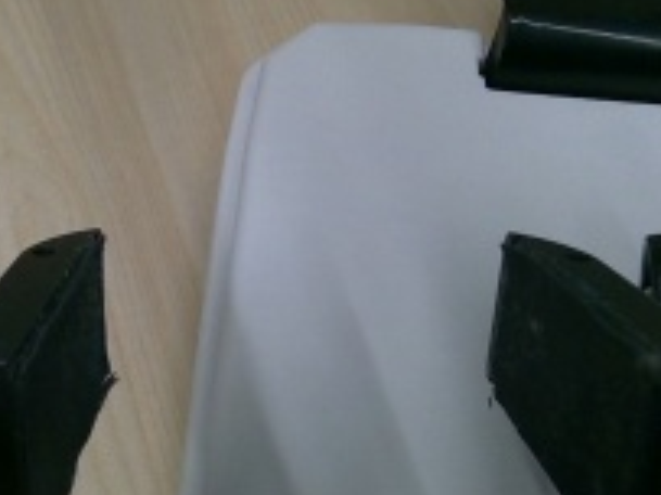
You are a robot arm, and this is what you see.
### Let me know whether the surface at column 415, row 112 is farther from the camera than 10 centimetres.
Yes

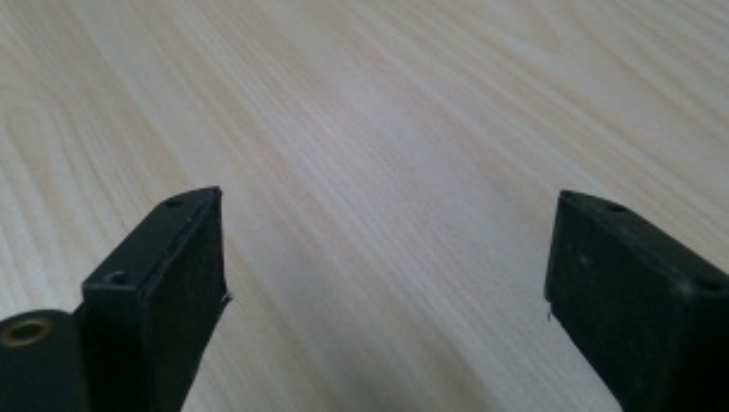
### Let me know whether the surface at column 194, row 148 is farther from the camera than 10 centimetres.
Yes

